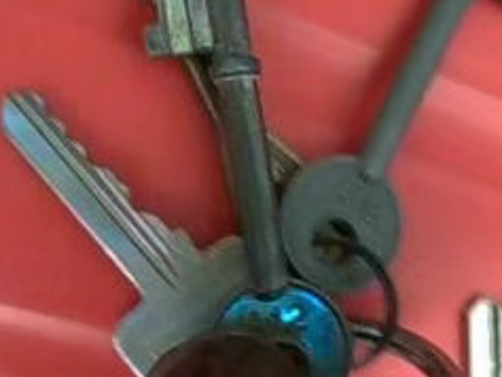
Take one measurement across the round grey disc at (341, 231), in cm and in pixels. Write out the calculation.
Real size ≈ 1.8 cm
Edges: (331, 157), (350, 289)
Size in pixels = √((350 - 331)² + (289 - 157)²) = 133 px
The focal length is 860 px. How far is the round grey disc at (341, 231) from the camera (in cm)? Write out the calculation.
Distance from the camera = focal length × real size / size in pixels = 860 × 1.8 / 133 = 11.6 cm
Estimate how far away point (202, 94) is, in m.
0.11
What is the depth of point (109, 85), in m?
0.11
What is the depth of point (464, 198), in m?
0.12
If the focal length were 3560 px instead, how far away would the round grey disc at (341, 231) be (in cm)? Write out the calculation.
Distance from the camera = focal length × real size / size in pixels = 3560 × 1.8 / 133 = 48.2 cm
